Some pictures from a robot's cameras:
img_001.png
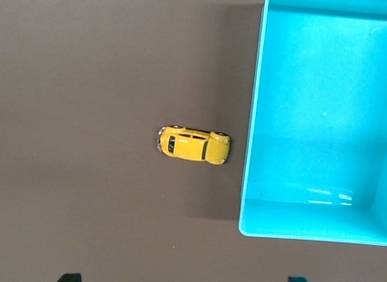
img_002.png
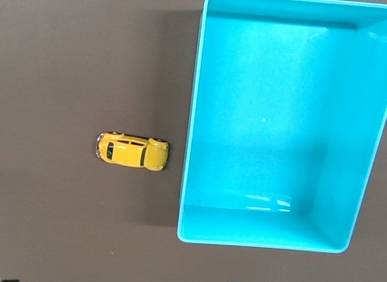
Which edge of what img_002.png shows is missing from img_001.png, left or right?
Right.

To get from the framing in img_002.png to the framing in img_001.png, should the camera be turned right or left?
Left.

